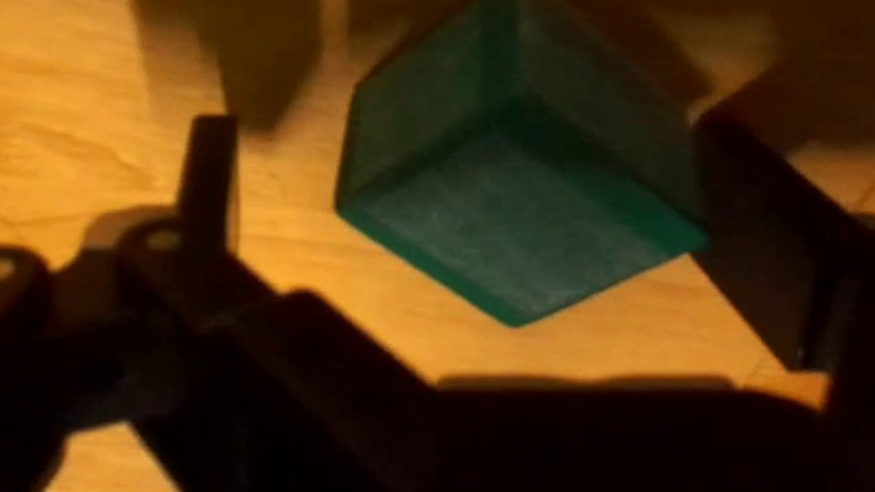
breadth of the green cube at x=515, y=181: 4.7 centimeters
